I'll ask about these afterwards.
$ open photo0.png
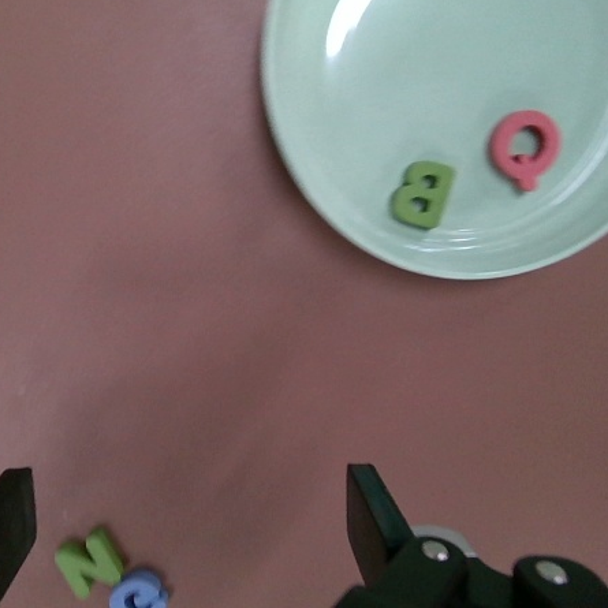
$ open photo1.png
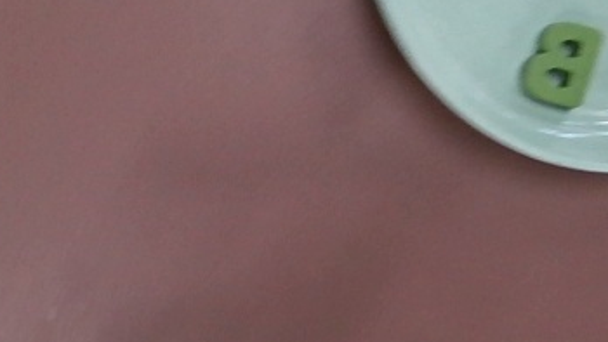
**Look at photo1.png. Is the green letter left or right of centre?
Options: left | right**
right

